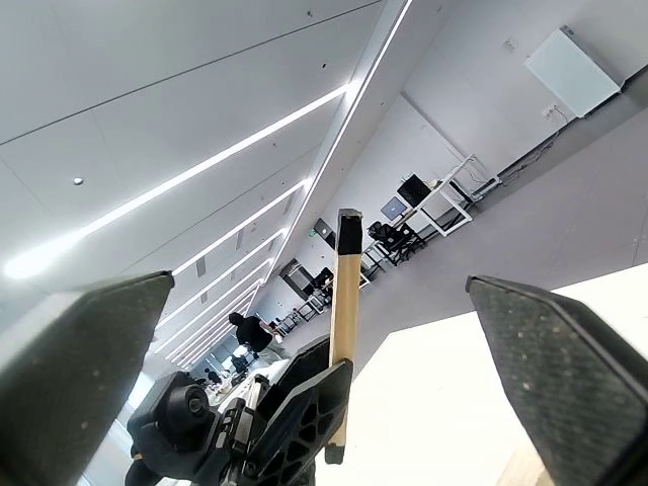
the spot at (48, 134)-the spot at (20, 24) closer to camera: the spot at (20, 24)
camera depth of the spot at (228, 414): 0.22 m
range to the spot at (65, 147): 1.83 m
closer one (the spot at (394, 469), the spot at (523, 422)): the spot at (523, 422)
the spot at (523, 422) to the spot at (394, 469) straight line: 0.42 m
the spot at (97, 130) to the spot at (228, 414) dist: 2.33 m
